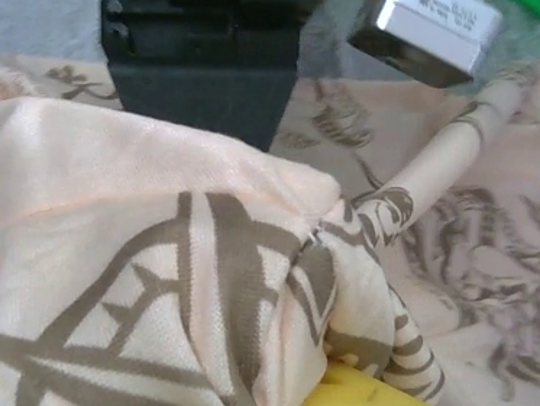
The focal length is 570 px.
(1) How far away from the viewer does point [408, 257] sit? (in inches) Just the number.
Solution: 10.2
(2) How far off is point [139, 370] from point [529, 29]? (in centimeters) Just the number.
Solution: 48.2
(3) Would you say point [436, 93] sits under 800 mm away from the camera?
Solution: yep
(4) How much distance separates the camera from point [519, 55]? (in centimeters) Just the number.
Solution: 42.9
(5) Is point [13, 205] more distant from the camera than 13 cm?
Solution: nope
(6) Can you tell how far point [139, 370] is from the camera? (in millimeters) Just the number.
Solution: 64
